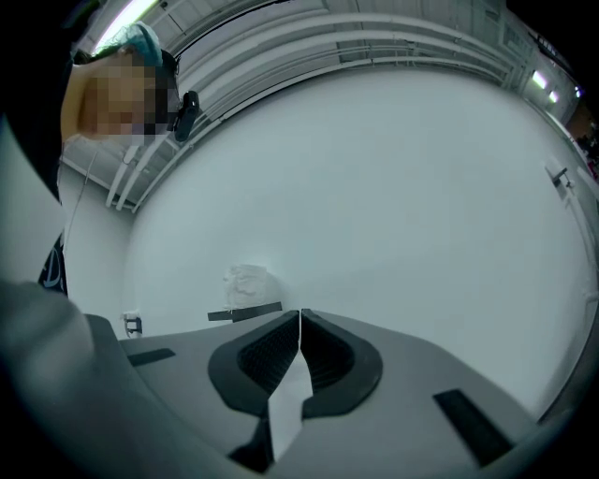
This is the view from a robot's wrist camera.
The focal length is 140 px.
Query: Need depth of the point at (390, 229) from the camera. I need it in metres. A rough figure will do. Tell me briefly.
Result: Its depth is about 0.31m.
Query: How much distance separates the camera from the point at (337, 289), in metres? A rough figure will do. Tell me briefly.
Result: That's 0.31m.
Query: Please report the distance between the lens and the point at (195, 166). I need it in metres. A rough figure will do. Tell me briefly.
Result: Roughly 0.87m.
Query: Give the depth of the point at (367, 198) relative to the camera. I need it in metres. A rough figure will do. Tell me briefly.
Result: I'd estimate 0.35m.
